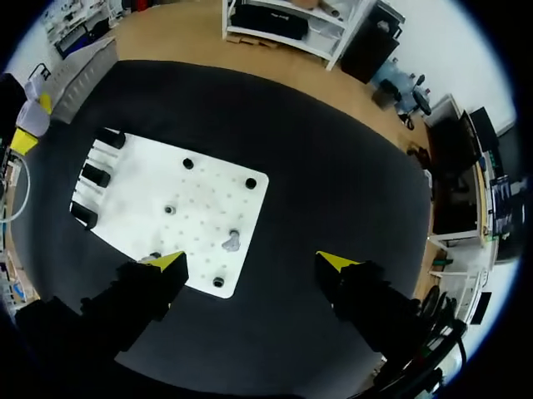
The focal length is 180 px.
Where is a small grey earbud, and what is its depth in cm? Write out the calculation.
Location: (231, 243)
Endpoints: (227, 251), (239, 233)
Span in the image = √((239 − 227)² + (251 − 233)²) = 22 px
True span ≈ 2.1 cm
Depth = focal length × true span / span in the image = 180 × 2.1 / 22 = 17.2 cm
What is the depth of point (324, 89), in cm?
126.3
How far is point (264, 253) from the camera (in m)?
0.203
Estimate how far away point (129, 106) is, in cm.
22.4
